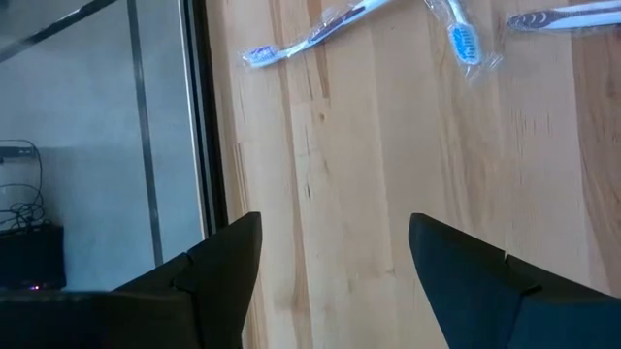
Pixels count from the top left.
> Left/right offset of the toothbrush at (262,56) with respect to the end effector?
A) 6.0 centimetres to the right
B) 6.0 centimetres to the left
B)
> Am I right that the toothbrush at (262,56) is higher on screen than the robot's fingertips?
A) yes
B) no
A)
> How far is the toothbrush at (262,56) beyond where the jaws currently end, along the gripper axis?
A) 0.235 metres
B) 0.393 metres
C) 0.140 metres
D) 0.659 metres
A)
